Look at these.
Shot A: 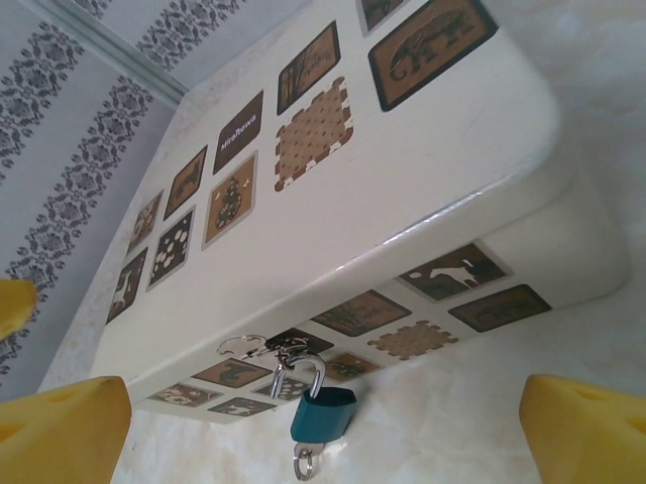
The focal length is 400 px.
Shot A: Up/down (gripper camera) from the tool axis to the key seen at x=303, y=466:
Down
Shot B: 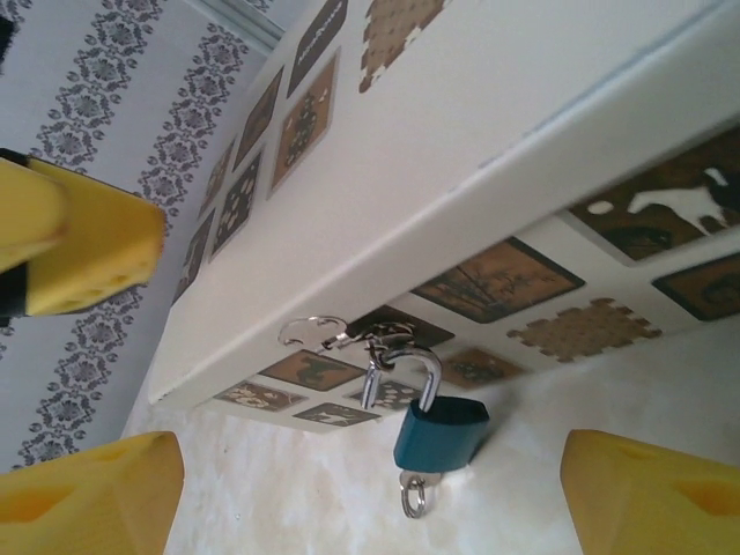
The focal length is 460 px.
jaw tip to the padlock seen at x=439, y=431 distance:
1.8 in
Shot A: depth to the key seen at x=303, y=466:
7.7 in
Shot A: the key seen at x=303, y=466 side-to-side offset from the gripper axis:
Left: 0.4 in
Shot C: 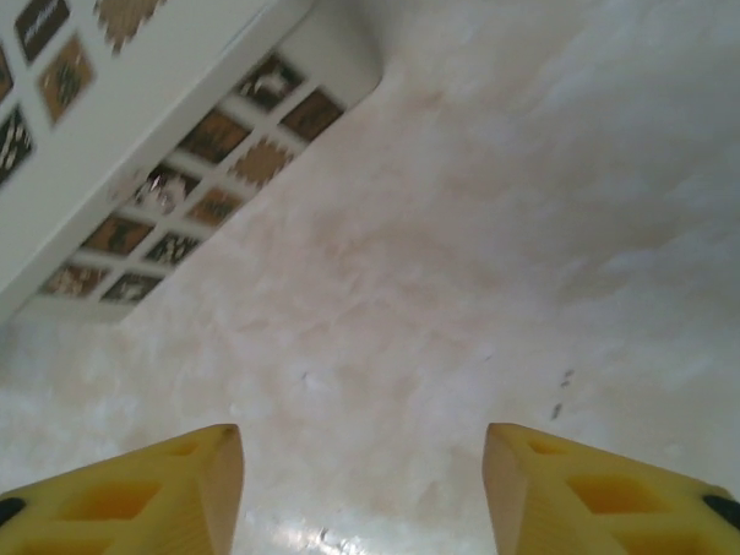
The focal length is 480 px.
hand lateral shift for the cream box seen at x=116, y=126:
Left: 4.2 in
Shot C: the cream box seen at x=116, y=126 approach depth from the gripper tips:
5.8 in
